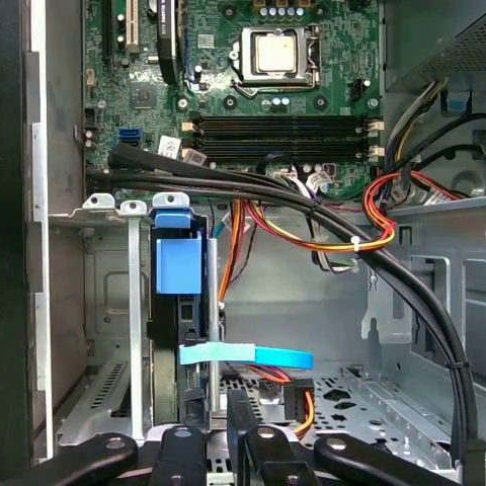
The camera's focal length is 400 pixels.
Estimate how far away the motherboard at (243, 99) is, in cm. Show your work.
Physical span ≈ 24.4 cm
Edges: (85, 99), (380, 99)
Apparent span = 380 − 85 = 295 px
Distance = focal length × physical span ÷ apparent span = 400 × 24.4 ÷ 295 = 33.1 cm
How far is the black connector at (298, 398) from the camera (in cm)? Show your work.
Physical span ≈ 2.2 cm
Edges: (298, 379), (298, 420)
Apparent span = 420 − 379 = 41 px
Distance = focal length × physical span ÷ apparent span = 400 × 2.2 ÷ 41 = 21.5 cm
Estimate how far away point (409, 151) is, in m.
0.334
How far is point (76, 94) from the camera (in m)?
0.312
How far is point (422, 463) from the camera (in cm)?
20.7
